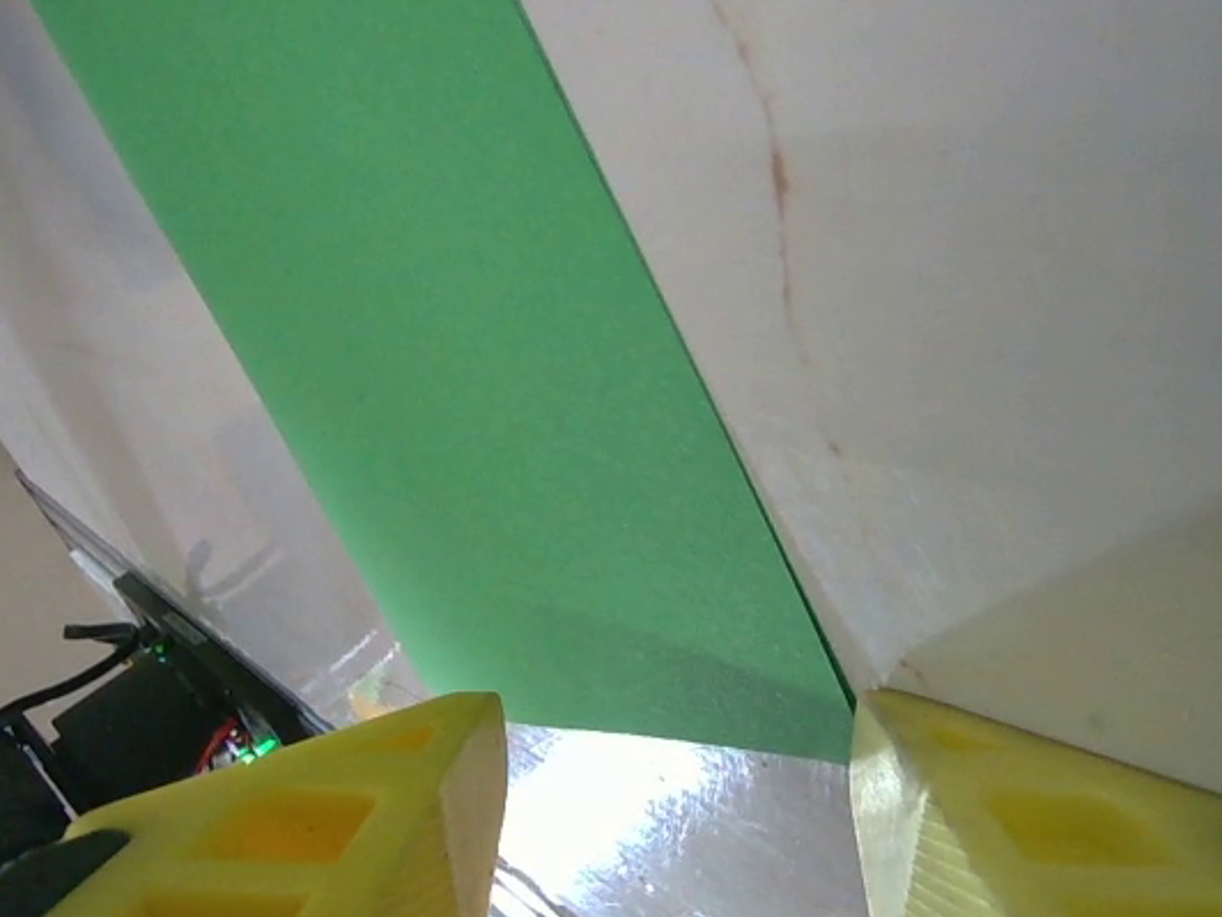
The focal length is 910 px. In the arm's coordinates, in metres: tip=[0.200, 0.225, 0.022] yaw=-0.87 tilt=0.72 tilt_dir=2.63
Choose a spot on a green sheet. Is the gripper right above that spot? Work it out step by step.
Green sheet: at (297, 44)
Going straight down, the gripper lands at: (754, 655)
Error right in the picture ≈ -0.064 m
Error up in the picture ≈ 0.055 m
Picture right, in the arm's axes = (cos(yaw), sin(yaw)) = (cos(-0.87), sin(-0.87)) = (0.645, -0.764)
Picture up, in the arm's axes = (-sin(yaw), cos(yaw)) = (0.764, 0.645)
Move = error right × picture right + error up × picture up = -0.064 × (0.645, -0.764) + 0.055 × (0.764, 0.645) = (0.001, 0.084) m
Target = tip + move = (0.200, 0.225) + (0.001, 0.084) = (0.201, 0.309) m
Distance to move = √(0.001² + 0.084²) = 0.084 m
Lined up (within 0.02 m)? 0.084 ≥ 0.02, so no
